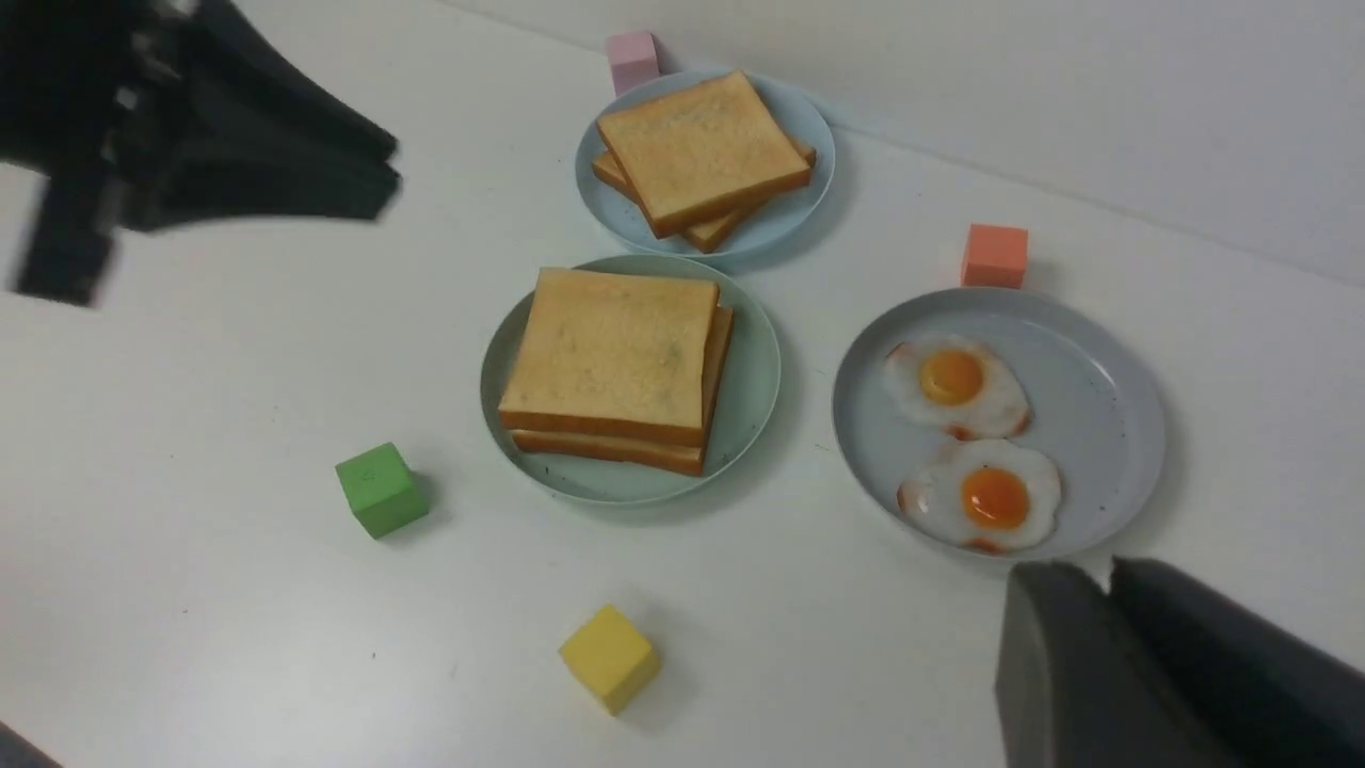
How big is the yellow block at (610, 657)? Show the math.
Actual size ≈ 4.5 cm
Opposite edges: (581, 627), (641, 689)
Size in pixels = √((641 − 581)² + (689 − 627)²) = 86 px
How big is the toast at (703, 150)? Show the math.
Actual size ≈ 11.5 cm
Opposite edges: (627, 179), (776, 123)
Size in pixels = √((776 − 627)² + (179 − 123)²) = 159 px
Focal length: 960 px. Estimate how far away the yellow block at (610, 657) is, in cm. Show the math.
Distance from the camera = focal length × actual size / size in pixels = 960 × 4.5 / 86 = 50.2 cm
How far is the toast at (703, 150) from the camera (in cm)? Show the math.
Distance from the camera = focal length × actual size / size in pixels = 960 × 11.5 / 159 = 69.4 cm
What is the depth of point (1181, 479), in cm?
55.5
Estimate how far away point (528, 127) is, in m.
0.756
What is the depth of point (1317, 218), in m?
0.600
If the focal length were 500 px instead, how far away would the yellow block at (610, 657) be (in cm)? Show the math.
Distance from the camera = focal length × actual size / size in pixels = 500 × 4.5 / 86 = 26.2 cm
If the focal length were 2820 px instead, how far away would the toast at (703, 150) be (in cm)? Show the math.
Distance from the camera = focal length × actual size / size in pixels = 2820 × 11.5 / 159 = 204.0 cm
